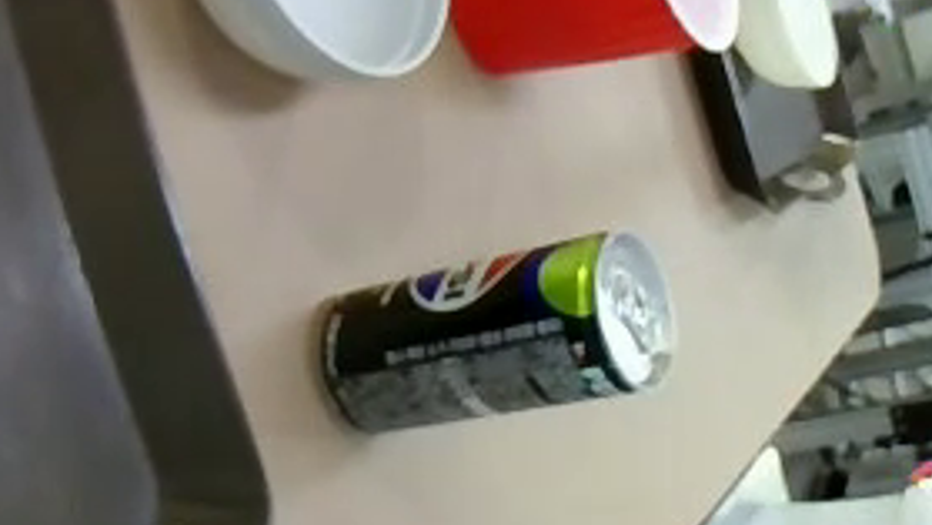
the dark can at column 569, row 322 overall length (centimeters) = 12.7
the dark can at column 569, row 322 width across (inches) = 2.0
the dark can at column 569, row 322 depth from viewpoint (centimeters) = 37.5
